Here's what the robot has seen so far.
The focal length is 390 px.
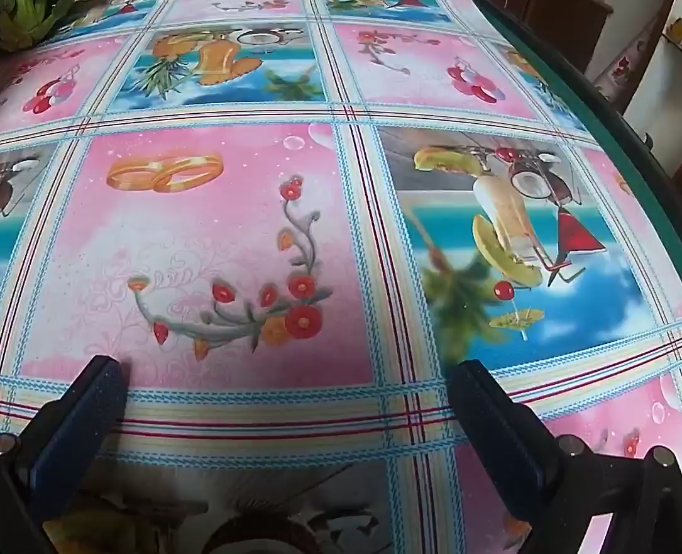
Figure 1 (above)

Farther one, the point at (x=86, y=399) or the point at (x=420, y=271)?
The point at (x=420, y=271).
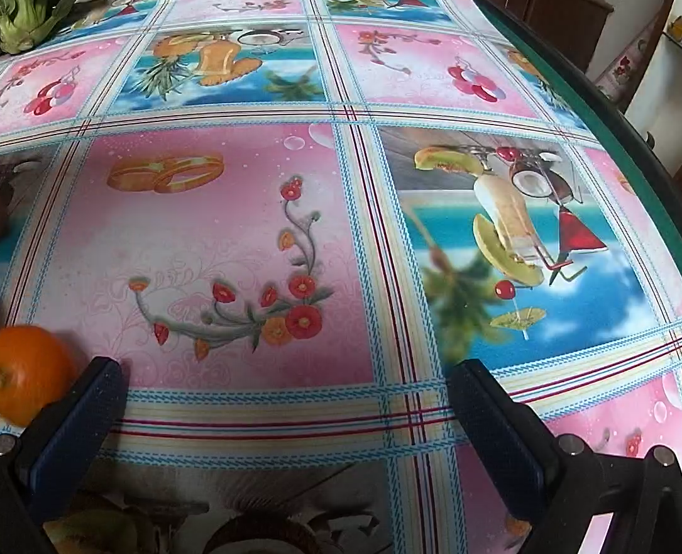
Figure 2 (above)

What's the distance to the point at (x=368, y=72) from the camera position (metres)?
0.219 metres.
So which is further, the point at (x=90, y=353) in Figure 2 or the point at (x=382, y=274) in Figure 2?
The point at (x=382, y=274) in Figure 2.
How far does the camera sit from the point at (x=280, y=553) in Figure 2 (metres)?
0.085 metres.
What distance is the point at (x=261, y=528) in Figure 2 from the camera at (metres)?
0.089 metres.
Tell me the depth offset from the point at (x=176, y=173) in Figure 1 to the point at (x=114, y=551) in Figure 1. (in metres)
-0.077 metres.
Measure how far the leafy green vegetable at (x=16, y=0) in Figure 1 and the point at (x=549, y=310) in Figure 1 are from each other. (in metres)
0.450 metres.
